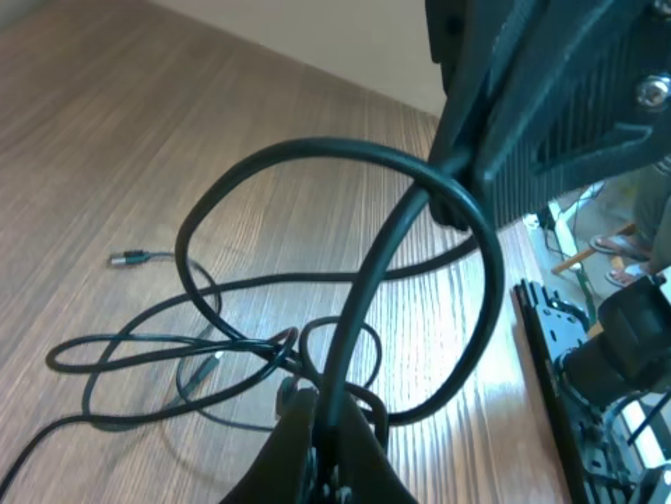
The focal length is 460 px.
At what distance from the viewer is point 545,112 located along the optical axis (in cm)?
8.8

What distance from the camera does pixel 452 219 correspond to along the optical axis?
91 millimetres

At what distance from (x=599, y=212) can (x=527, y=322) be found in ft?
7.49

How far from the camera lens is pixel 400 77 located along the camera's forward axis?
829 millimetres

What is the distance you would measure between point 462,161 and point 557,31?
0.100ft

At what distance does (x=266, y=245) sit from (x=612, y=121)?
41.1cm

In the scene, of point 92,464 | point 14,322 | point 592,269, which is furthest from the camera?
point 592,269

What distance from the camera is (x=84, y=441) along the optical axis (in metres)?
0.31

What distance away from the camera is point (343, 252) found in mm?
533

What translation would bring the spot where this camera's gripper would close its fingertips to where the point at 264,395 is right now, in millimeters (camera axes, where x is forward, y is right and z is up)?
(289, -58, -88)

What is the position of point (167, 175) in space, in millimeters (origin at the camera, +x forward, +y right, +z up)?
(509, -191, 86)

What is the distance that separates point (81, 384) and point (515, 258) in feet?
1.84

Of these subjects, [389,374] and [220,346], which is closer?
[220,346]

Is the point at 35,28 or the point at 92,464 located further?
the point at 35,28

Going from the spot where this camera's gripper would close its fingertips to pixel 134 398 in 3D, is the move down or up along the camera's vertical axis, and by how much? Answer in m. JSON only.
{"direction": "down", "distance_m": 0.078}

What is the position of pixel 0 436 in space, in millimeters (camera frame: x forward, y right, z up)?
(296, -224, -123)

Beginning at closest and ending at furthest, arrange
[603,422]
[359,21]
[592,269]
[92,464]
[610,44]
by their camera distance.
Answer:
[610,44] → [92,464] → [603,422] → [359,21] → [592,269]

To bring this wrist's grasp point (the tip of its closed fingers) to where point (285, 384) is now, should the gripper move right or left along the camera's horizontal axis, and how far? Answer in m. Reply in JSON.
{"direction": "left", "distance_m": 0.040}

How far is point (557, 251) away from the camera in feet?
7.68

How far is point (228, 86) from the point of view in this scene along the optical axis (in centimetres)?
67.5

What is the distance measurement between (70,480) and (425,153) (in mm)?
653

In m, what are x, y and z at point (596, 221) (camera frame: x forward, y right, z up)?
(2.459, 1.407, 0.162)

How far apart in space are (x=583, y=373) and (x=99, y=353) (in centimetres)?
45.9

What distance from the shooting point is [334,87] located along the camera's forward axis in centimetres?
79.6

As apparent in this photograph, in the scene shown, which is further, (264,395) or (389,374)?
(389,374)

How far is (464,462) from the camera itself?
1.357ft

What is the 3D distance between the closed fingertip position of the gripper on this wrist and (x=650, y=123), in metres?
0.11
